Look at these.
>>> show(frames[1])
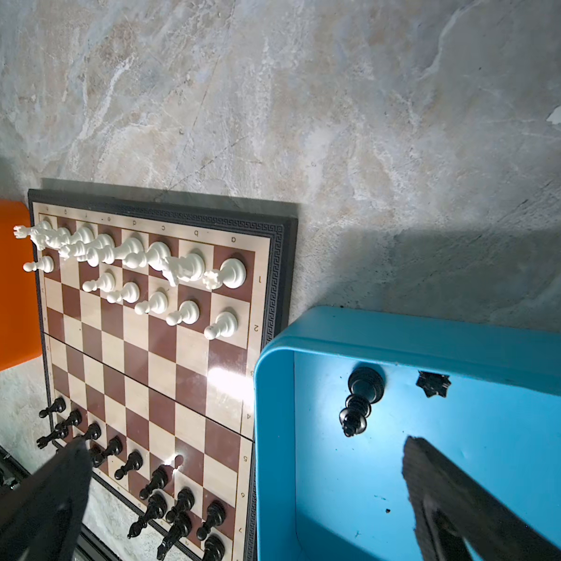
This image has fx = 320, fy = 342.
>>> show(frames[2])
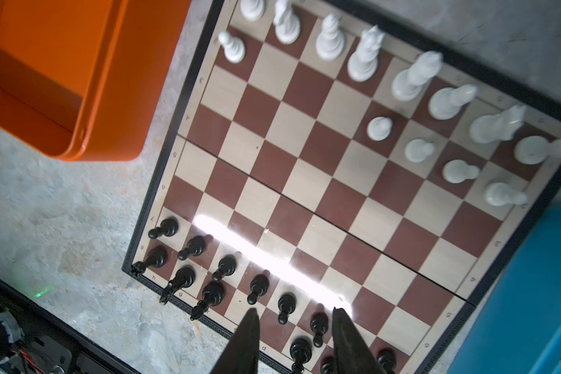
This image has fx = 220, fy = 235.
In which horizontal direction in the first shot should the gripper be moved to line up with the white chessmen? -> left
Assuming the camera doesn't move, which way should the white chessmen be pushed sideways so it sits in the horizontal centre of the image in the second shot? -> left
